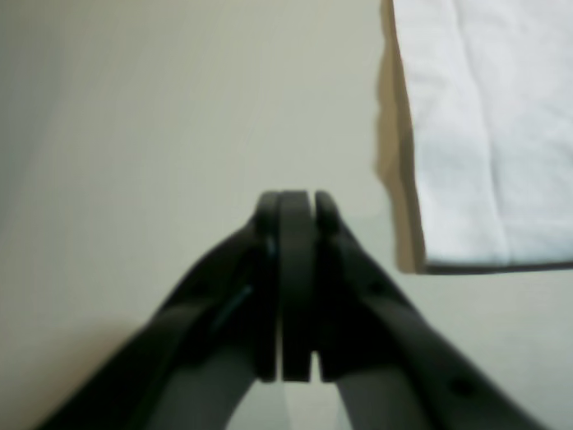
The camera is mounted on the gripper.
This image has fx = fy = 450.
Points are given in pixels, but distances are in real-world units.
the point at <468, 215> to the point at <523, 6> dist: 112 mm
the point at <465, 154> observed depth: 173 mm
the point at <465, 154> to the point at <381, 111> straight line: 43 mm
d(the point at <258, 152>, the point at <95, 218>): 83 mm
